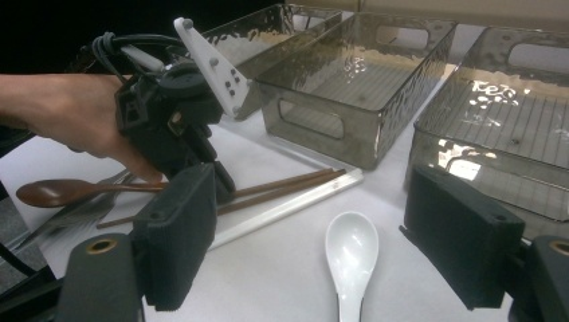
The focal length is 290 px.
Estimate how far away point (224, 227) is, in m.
0.281
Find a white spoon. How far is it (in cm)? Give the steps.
Pixel: (352, 240)
Edge pixels: (329, 266), (373, 266)
Size in the image = 373 − 329 = 44 px
Real size ≈ 3.4 cm
Depth = focal length × real size ÷ size in the image = 290 × 3.4 ÷ 44 = 22.4 cm
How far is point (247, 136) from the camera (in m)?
0.384
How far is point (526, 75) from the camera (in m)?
0.378
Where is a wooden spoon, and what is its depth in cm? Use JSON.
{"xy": [46, 193], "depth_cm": 29.5}
